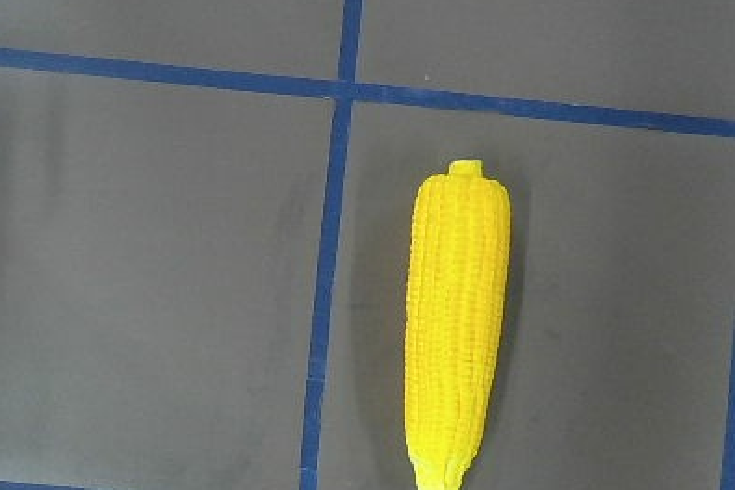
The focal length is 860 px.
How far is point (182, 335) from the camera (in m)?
0.48
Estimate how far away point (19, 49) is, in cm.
47.6
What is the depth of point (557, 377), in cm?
48.6
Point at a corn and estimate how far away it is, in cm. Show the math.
Location: (463, 206)
Edge pixels: (407, 335), (497, 343)
Size in the image = sqrt((497 - 407)^2 + (343 - 335)^2) = 90 px
True size ≈ 4.7 cm
Distance = focal length * true size / size in the image = 860 * 4.7 / 90 = 44.9 cm
